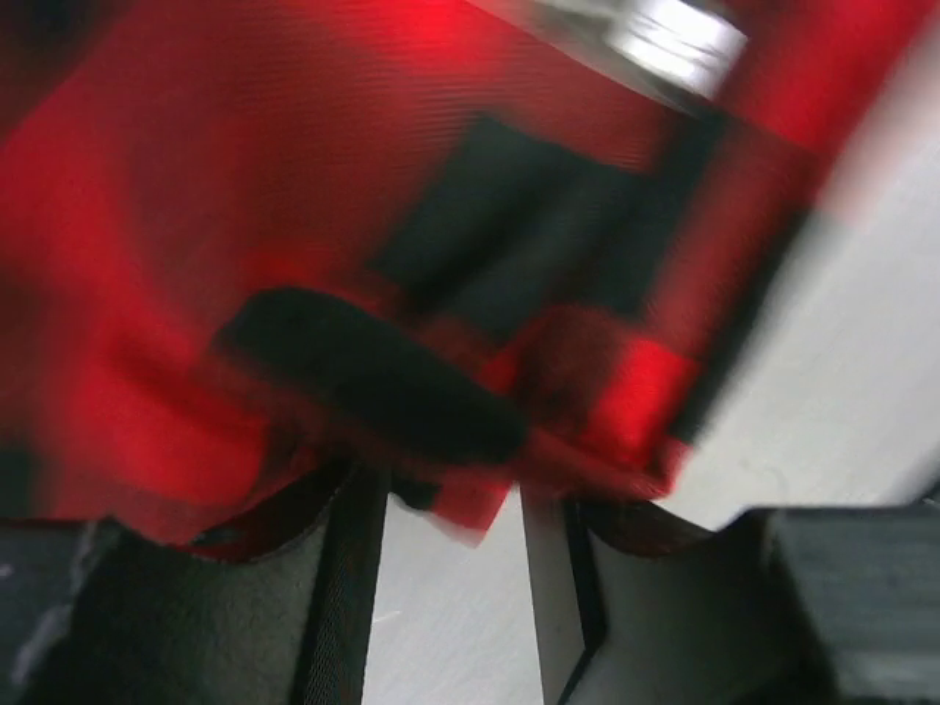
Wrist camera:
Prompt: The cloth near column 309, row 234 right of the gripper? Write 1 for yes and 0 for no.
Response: 0

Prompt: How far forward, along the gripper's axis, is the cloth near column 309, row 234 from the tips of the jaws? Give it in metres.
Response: 0.020 metres.

